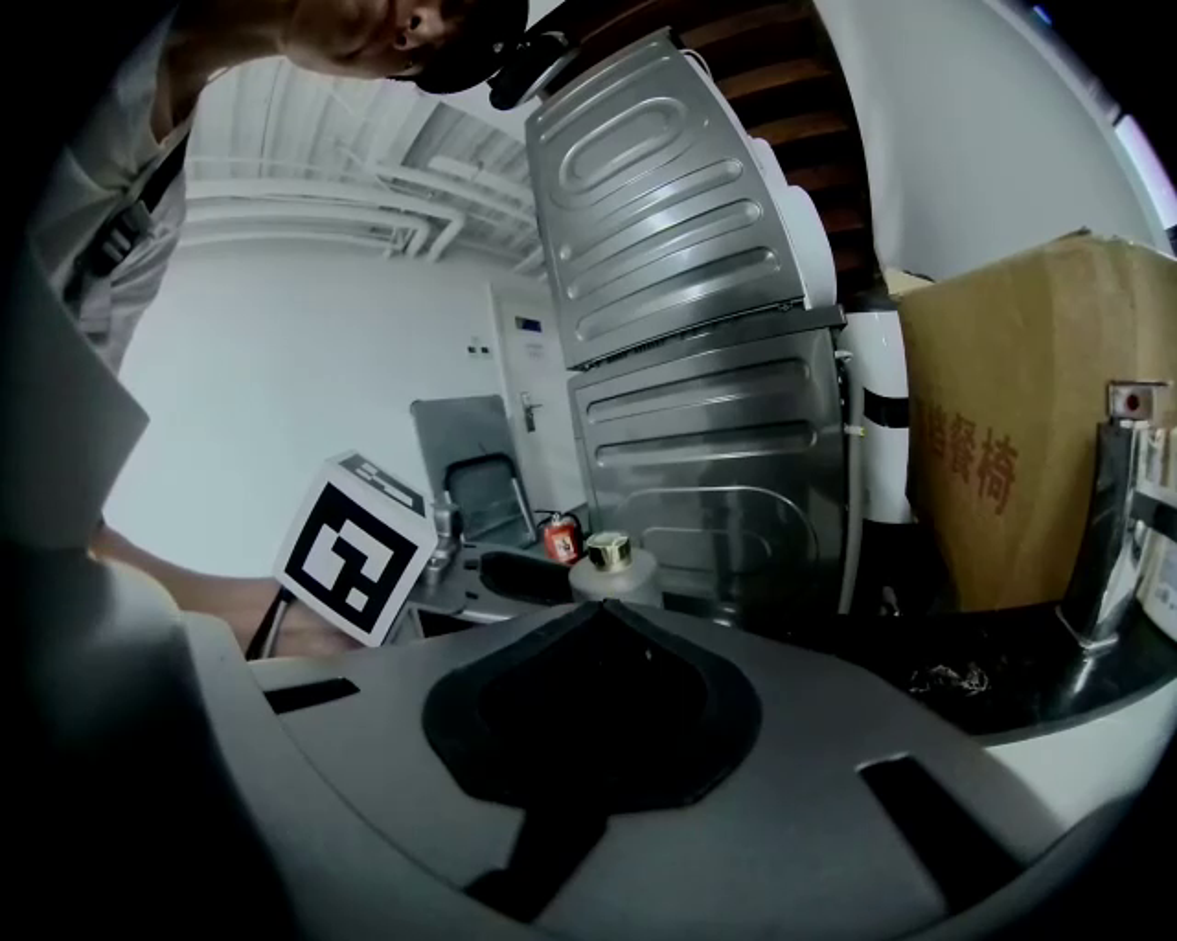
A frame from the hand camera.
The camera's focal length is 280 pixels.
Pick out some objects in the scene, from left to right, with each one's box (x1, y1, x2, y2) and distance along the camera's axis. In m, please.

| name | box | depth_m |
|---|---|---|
| white door | [493, 289, 587, 511] | 2.316 |
| red bottle | [541, 513, 583, 564] | 0.949 |
| white plastic bottle | [570, 531, 664, 608] | 0.185 |
| metal appliance panel | [572, 314, 846, 623] | 0.435 |

